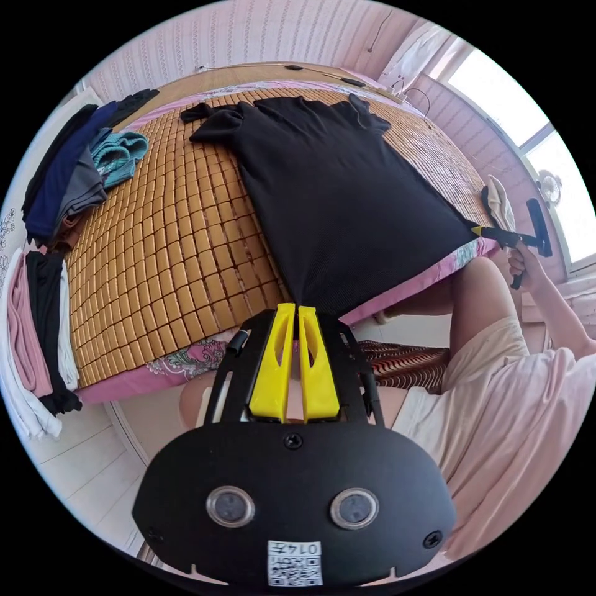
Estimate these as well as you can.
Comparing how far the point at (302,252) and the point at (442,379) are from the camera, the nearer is the point at (302,252).
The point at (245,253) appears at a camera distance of 242 mm.
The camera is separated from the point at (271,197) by 242 mm.
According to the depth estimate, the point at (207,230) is 238 mm from the camera.
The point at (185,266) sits 225 mm from the camera.
